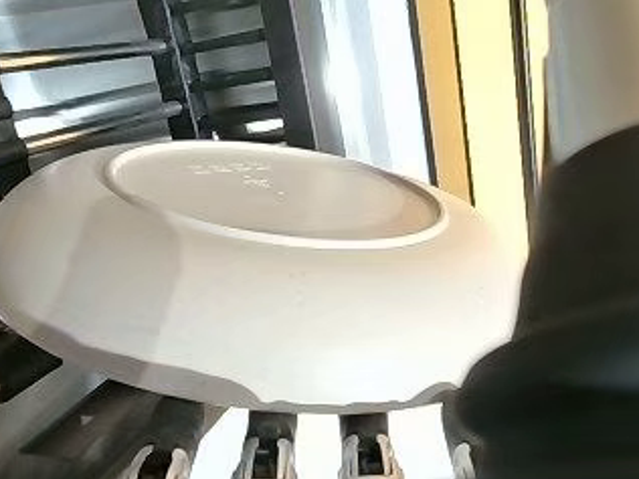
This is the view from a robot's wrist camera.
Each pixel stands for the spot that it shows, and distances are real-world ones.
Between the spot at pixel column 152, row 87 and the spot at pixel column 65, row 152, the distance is 3 inches.
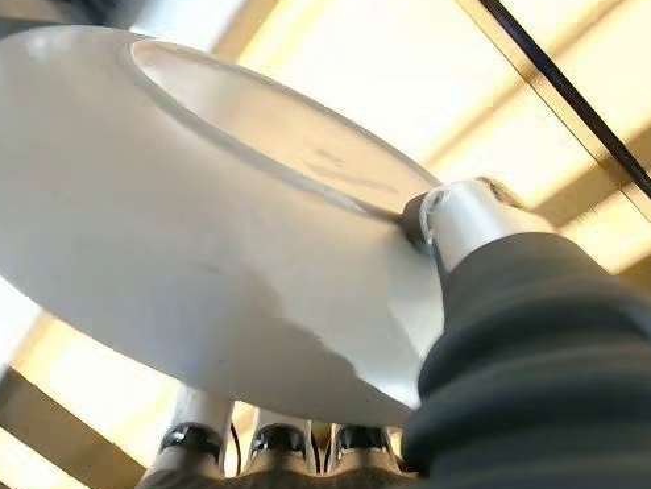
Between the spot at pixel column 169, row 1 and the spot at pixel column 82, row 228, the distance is 14 inches.
